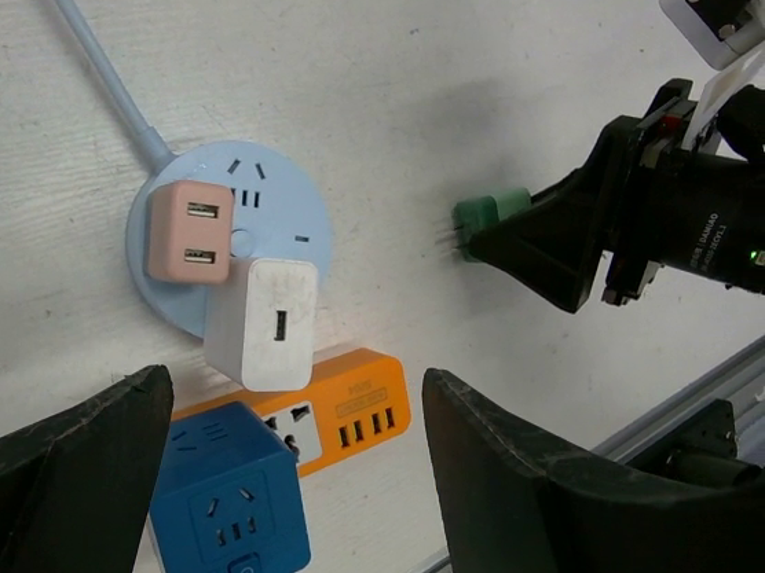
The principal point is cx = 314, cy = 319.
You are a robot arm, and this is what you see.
How far is the white adapter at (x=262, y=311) from the fingertips along the camera's axes (x right, y up, z forward)? Express x, y, z in mm as the signed offset from the fingertips to it.
(-16, 20, 67)
Output the position of the plug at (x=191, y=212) relative to the camera: x, y, z in mm, axes x right, y up, z forward.
(-48, 42, 211)
What would the camera-frame (x right, y up, z forward) coordinates of the blue cube socket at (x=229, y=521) be, in mm, if you shifted the origin to the gripper's fingertips?
(-28, -62, 60)
